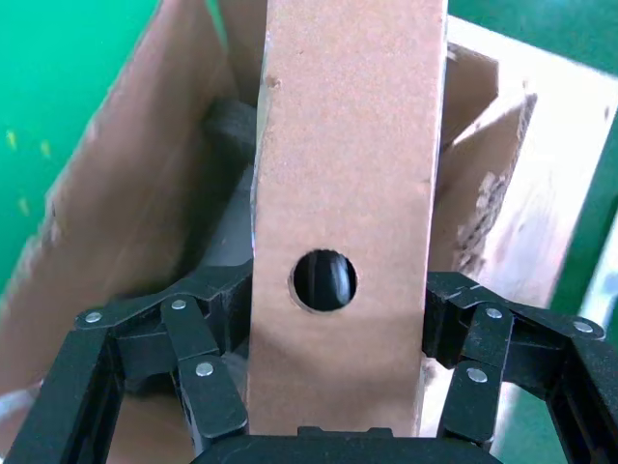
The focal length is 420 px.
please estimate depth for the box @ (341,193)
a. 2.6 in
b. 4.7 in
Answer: b.
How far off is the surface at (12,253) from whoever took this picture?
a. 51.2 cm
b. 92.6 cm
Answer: a.
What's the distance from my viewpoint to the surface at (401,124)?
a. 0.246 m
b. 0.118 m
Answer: b.
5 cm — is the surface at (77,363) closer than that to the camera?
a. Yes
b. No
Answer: b.
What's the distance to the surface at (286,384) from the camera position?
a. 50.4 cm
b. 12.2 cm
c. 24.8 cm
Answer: b.
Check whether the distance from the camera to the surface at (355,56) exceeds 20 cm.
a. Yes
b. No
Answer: b.
